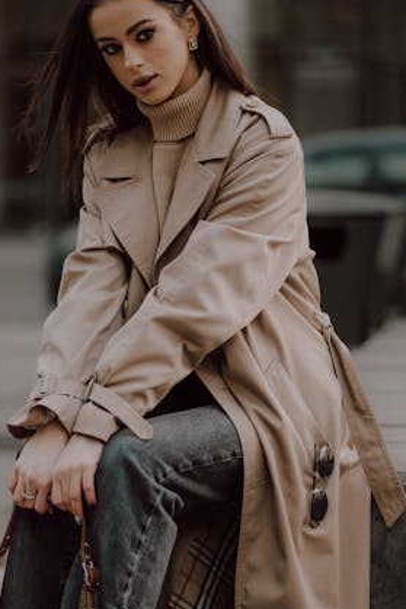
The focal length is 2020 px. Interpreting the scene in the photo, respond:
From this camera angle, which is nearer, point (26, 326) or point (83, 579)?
point (83, 579)

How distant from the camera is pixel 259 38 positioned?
29984mm

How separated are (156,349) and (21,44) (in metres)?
27.5

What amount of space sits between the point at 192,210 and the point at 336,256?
4.67 m

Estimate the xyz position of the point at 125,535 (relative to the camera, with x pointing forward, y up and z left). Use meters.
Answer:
(3.86, -0.44, 0.15)

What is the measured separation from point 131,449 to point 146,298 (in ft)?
1.14

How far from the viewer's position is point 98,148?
4.40 m

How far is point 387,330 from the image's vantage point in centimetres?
849

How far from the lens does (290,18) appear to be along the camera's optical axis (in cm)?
2993

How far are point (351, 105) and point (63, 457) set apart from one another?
26.4 m

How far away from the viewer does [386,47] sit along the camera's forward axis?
2969cm

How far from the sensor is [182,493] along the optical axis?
3.96 metres

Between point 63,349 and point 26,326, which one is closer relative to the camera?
point 63,349

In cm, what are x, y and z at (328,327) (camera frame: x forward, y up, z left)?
(432, -5, -27)

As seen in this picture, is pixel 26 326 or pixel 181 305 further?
pixel 26 326

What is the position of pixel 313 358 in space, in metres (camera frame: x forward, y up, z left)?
(4.19, -0.11, -0.23)

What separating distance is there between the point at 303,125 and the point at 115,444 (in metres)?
26.5

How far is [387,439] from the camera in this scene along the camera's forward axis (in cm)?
473

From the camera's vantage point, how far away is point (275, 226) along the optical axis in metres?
4.18

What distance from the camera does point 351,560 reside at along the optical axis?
13.8ft

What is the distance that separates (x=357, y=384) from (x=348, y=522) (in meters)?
0.30
